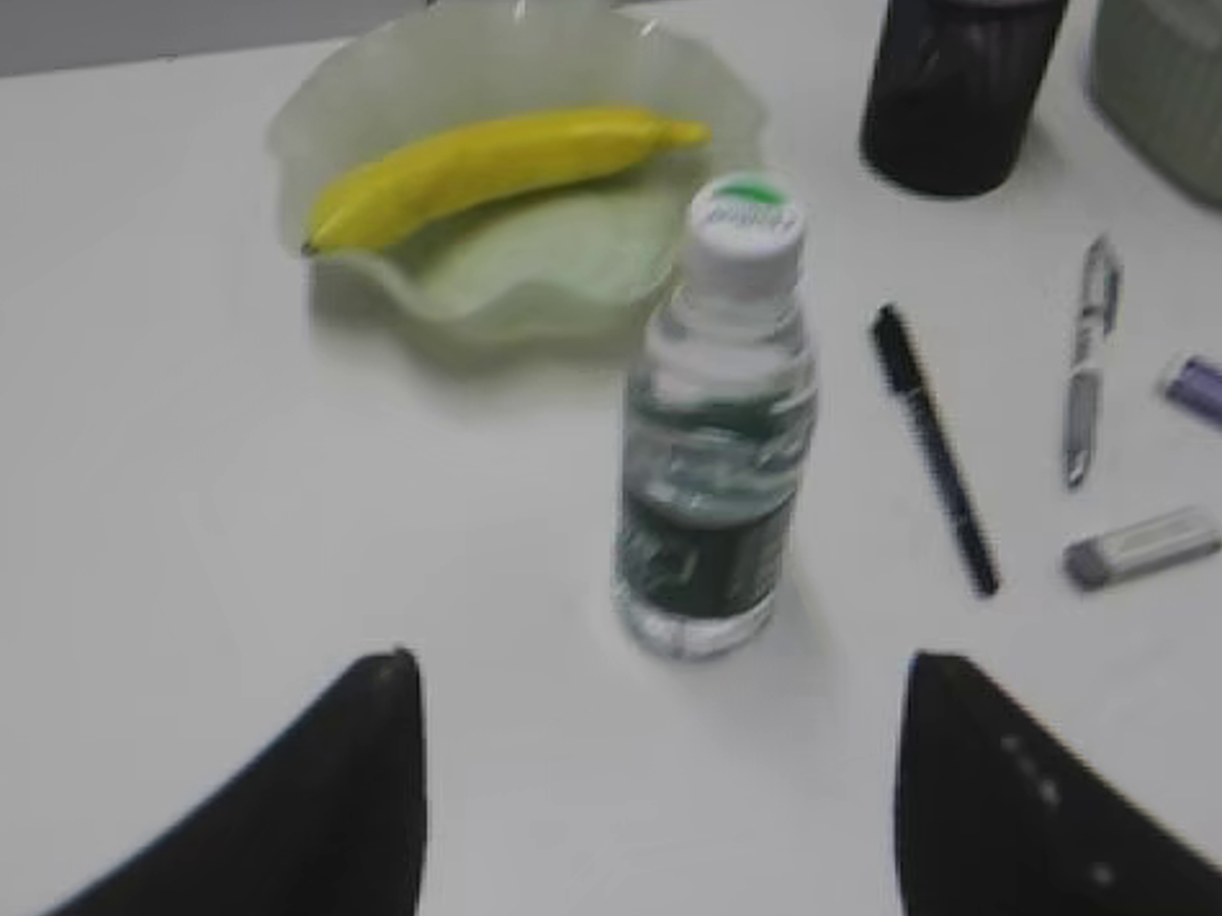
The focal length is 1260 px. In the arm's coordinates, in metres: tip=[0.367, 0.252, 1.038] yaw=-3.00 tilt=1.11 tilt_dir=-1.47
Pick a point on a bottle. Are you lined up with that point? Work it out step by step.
Bottle: pixel (713, 467)
Going straight down, the gripper lands: below the image
Gap right in the image ≈ 0.031 m
Gap up in the image ≈ 0.170 m
Image right, in the arm's axes = (cos(yaw), sin(yaw)) = (cos(-3.00), sin(-3.00)) = (-0.990, -0.141)
Image up, in the arm's axes = (-sin(yaw), cos(yaw)) = (0.141, -0.990)
Move = gap right × image right + gap up × image up = 0.031 × (-0.990, -0.141) + 0.170 × (0.141, -0.990) = (-0.007, -0.173) m
New position = tip + move = (0.367, 0.252) + (-0.007, -0.173) = (0.360, 0.079) m
Distance to move = √((-0.007)² + (-0.173)²) = 0.173 m
Lined up (within 0.02 m)? 0.173 ≥ 0.02, so no
